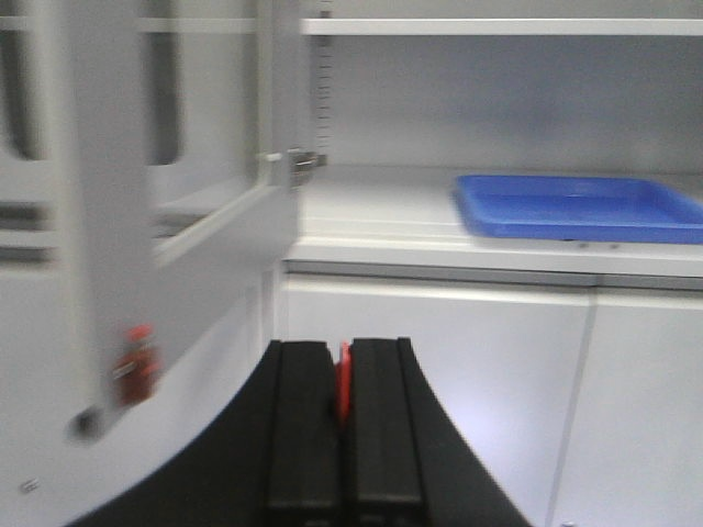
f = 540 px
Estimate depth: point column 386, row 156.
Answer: 44.9 inches.
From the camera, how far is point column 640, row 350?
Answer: 29.1 inches.
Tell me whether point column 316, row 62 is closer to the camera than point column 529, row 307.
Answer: Nope.
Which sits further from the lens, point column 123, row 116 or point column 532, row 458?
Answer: Point column 532, row 458.
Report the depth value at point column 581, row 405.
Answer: 30.6 inches.
